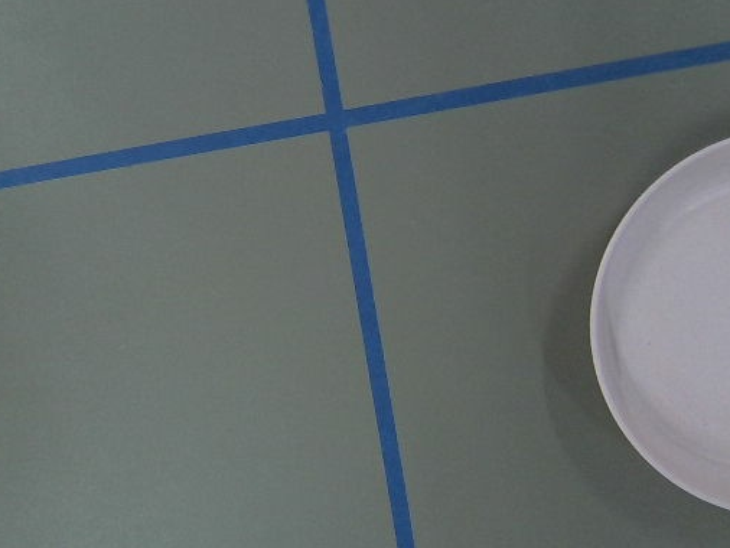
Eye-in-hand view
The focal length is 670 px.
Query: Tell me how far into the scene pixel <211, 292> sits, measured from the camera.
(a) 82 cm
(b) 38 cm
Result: (b)
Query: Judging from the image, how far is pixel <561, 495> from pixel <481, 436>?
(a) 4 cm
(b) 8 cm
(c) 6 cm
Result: (c)
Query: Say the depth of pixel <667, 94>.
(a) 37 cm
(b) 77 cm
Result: (a)
